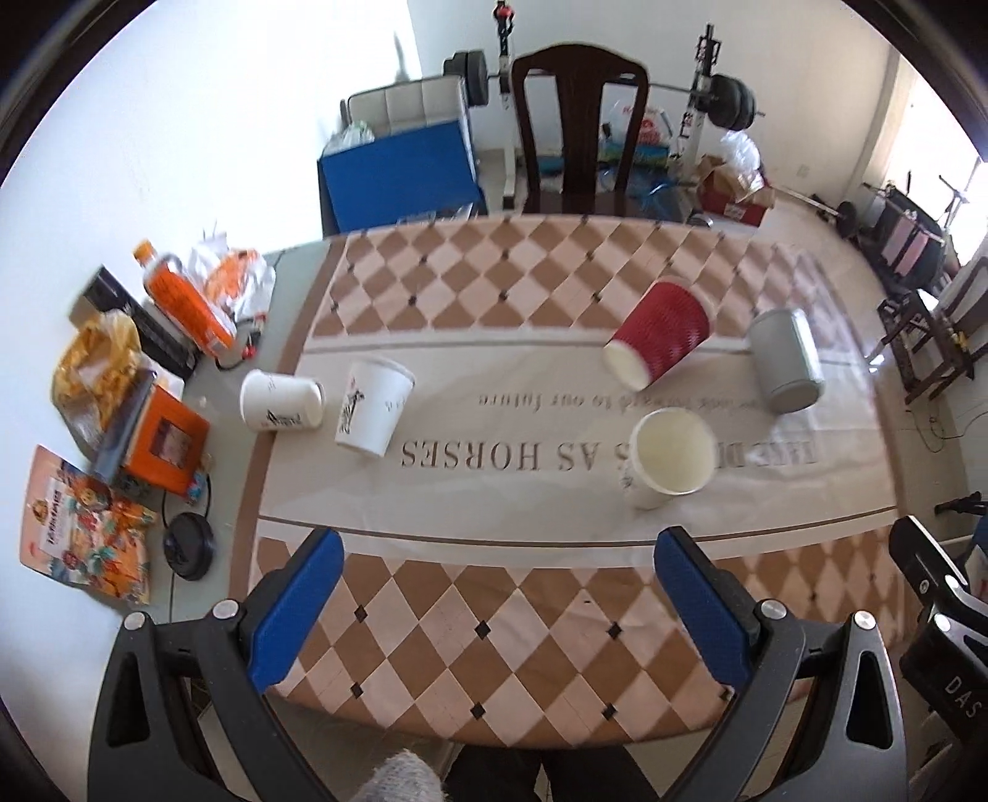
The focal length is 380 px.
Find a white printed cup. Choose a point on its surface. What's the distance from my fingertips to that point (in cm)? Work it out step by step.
Where the fingertips would meet: pixel (495, 516), depth ≈ 13.1 cm
White printed cup: pixel (378, 385), depth ≈ 37.1 cm
Ahead = object depth - fingertip depth = 37.1 - 13.1 = 24.0 cm
Right of the fingertips ≈ -11.9 cm
Down from the fingertips ≈ -6.7 cm
Total distance = sqrt(ahead^2 + right^2 + down^2) = sqrt(24.0^2 + (-11.9)^2 + (-6.7)^2) = 27.6 cm
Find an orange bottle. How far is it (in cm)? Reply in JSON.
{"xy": [197, 321], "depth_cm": 42.9}
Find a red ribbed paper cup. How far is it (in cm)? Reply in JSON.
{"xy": [670, 321], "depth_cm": 36.3}
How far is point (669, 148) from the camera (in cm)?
149.9
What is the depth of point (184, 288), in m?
0.379
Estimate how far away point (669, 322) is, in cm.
36.4
